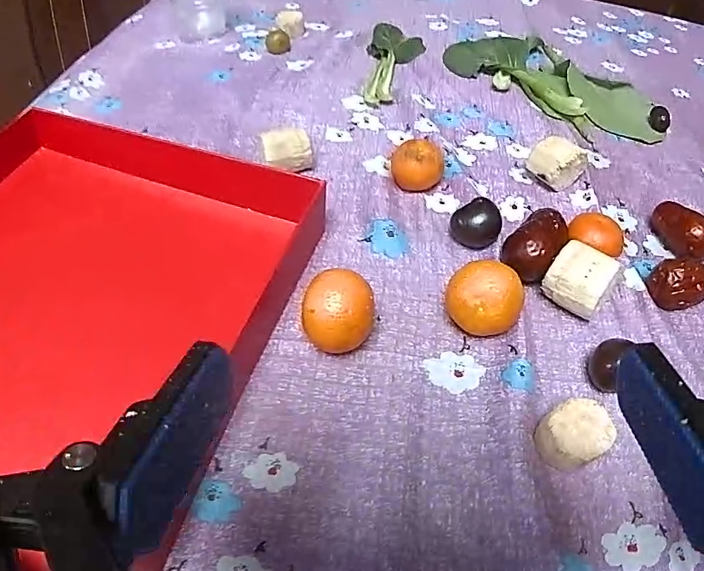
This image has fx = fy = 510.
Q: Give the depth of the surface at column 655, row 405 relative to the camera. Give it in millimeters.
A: approx. 88 mm
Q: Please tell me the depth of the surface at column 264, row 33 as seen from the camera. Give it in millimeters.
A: approx. 478 mm
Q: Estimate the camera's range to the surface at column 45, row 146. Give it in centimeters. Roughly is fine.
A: approx. 32 cm
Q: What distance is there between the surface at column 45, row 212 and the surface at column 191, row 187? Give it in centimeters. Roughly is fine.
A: approx. 10 cm
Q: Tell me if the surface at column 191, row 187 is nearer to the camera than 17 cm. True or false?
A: false
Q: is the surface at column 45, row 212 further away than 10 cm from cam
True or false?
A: true
